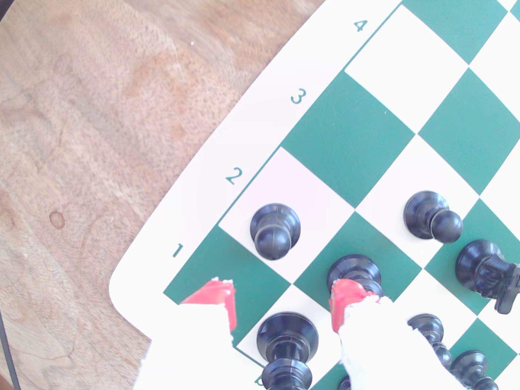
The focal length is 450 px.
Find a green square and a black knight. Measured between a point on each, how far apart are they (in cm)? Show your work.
Green square: at (346, 138), depth ~ 16.4 cm
Black knight: at (489, 274), depth ~ 15.1 cm
Gap in the image plane ~ 7.4 cm
Depth gap = 16.4 - 15.1 = 1.3 cm
Straight-line distance = sqrt(gap in the image plane**2 + depth gap**2) = sqrt(7.4**2 + 1.3**2) = 7.5 cm
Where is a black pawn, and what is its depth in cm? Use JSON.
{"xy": [275, 232], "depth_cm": 14.2}
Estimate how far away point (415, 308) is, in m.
0.175
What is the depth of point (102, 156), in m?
0.166
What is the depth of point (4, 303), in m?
0.177
